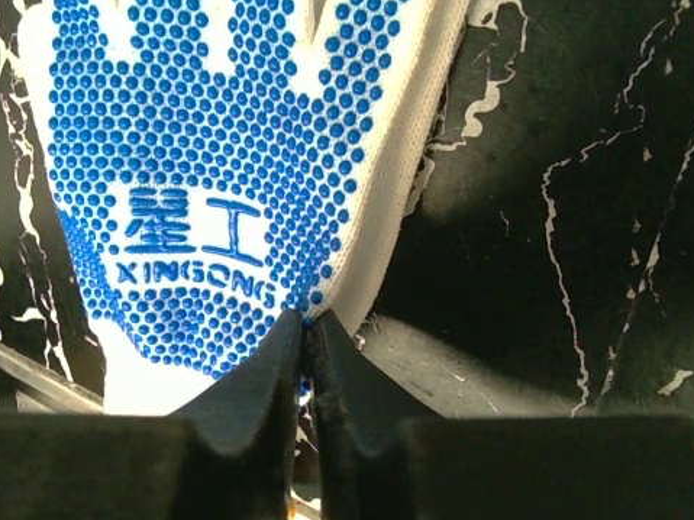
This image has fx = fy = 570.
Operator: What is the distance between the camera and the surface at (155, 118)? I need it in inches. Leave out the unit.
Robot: 5.6
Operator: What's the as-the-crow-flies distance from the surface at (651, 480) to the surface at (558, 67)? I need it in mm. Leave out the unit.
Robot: 107
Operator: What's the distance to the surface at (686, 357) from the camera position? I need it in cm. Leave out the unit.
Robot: 12.8
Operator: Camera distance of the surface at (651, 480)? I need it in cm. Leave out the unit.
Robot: 3.2
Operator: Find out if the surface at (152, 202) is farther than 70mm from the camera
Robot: yes
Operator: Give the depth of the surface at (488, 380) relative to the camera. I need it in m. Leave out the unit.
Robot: 0.152
